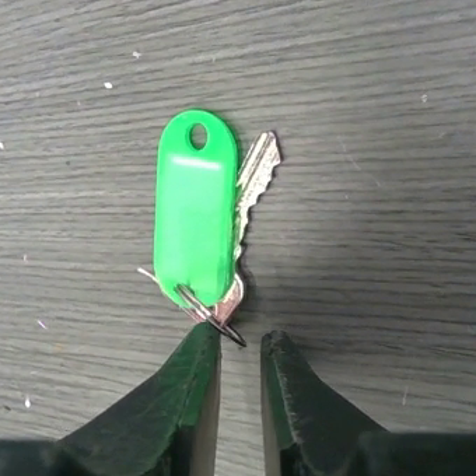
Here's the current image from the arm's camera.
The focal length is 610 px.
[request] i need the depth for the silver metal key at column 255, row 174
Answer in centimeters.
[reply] 13.8
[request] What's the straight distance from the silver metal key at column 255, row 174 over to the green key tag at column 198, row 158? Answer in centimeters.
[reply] 1.4
